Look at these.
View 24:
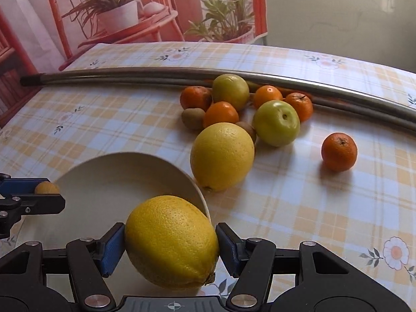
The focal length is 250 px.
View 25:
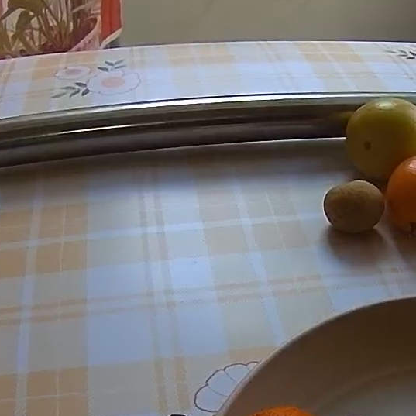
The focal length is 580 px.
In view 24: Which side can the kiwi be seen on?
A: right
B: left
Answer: B
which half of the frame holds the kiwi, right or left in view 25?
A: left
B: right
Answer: B
